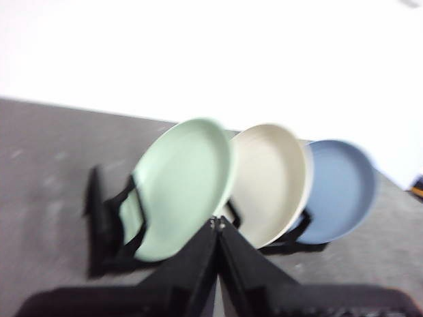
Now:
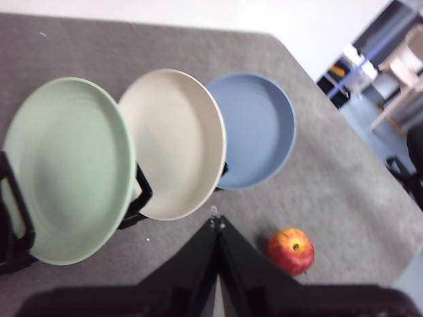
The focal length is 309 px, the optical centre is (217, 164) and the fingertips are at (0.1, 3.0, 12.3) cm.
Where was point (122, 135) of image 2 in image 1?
[226, 155]
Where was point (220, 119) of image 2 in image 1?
[304, 159]
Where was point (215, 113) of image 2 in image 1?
[300, 154]
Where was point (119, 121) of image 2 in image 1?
[225, 143]
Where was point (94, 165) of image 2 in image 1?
[197, 187]
